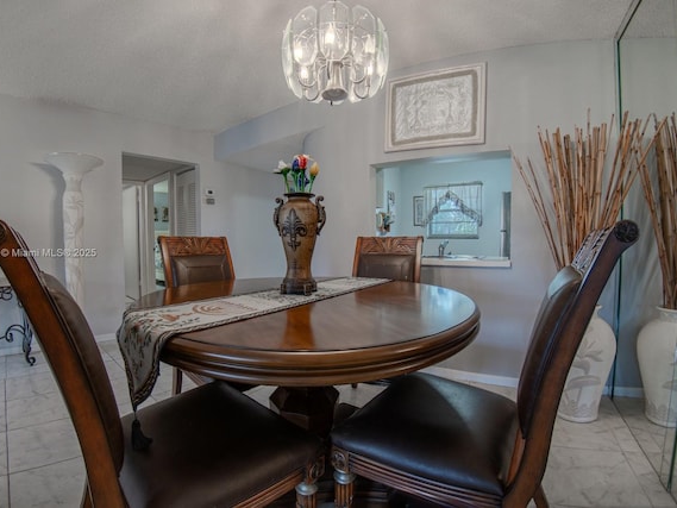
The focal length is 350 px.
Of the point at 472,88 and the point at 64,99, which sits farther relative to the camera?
the point at 64,99

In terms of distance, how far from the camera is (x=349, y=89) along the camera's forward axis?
1.89m

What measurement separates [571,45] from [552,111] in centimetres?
44

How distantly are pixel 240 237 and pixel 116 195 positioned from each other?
160 centimetres

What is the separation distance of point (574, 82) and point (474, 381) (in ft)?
7.14

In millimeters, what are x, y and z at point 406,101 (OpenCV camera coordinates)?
(533, -1208, 2811)

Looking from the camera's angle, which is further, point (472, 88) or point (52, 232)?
point (52, 232)

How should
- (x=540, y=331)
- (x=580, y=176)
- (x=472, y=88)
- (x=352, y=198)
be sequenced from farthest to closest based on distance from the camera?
(x=352, y=198), (x=472, y=88), (x=580, y=176), (x=540, y=331)

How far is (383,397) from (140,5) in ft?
8.10

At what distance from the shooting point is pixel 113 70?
2.76 m

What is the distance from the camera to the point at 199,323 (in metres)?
0.97

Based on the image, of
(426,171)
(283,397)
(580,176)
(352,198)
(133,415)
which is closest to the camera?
(133,415)

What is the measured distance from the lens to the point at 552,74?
2454 millimetres

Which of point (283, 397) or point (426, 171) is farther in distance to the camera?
point (426, 171)

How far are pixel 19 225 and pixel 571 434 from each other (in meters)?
4.60

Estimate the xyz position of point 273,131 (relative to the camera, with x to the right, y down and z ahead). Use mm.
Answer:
(-702, -1303, 3713)

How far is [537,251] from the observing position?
249 centimetres

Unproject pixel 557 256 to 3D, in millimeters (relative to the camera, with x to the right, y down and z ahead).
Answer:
(1382, 16, 2283)

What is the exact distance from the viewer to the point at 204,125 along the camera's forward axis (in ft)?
13.5

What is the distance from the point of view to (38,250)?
3251 mm

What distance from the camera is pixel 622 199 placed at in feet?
6.93

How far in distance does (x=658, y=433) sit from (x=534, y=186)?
1.54 metres

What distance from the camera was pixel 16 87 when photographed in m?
2.95
